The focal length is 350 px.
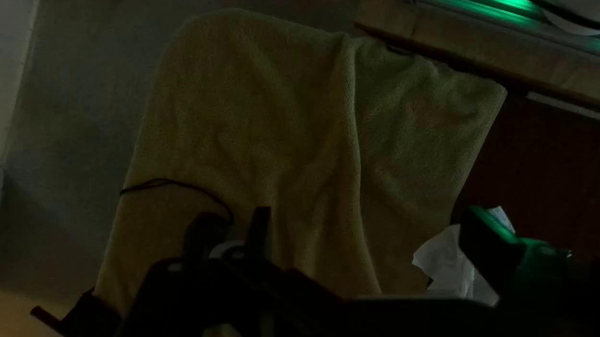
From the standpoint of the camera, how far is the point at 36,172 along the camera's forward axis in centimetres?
161.0

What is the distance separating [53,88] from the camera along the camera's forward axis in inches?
61.93

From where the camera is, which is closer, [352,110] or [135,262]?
[352,110]

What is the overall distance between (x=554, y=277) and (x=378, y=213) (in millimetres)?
520

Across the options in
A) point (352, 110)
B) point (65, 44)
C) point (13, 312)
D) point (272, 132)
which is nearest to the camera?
point (352, 110)

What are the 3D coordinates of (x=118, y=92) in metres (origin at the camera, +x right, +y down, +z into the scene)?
(-0.781, -0.326, 1.522)

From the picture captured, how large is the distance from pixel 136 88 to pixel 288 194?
1178 mm

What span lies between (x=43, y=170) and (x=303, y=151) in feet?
5.032

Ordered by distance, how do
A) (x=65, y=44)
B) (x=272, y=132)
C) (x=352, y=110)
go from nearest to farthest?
1. (x=352, y=110)
2. (x=272, y=132)
3. (x=65, y=44)

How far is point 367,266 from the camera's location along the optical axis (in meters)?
0.603

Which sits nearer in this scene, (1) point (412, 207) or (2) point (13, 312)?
(1) point (412, 207)

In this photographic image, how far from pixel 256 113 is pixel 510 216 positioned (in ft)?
1.515

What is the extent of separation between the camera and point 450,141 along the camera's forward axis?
0.579m

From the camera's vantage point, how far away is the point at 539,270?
0.098 metres

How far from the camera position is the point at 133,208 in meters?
0.678

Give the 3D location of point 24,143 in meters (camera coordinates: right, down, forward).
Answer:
(-1.257, -0.113, 1.614)

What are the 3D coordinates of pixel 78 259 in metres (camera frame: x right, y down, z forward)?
(-1.001, 0.412, 1.590)

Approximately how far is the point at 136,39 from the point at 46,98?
0.506 meters

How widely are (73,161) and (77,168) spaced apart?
39mm

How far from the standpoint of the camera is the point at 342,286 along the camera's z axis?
623 millimetres

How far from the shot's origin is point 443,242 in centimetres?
58.9

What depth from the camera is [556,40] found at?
529 millimetres

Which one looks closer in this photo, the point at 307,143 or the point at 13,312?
the point at 307,143
